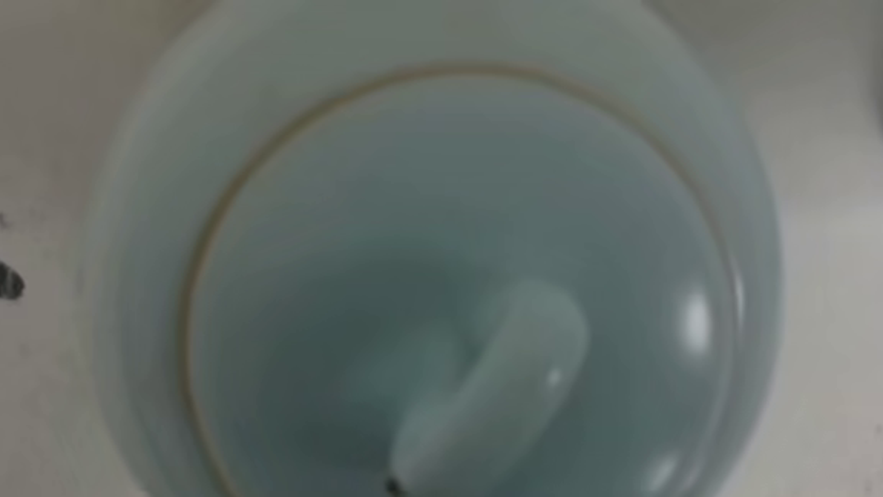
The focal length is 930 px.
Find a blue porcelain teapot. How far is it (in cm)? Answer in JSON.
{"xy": [445, 306], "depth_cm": 7.4}
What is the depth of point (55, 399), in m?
0.15
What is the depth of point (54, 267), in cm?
14.3
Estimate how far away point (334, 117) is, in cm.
7.3
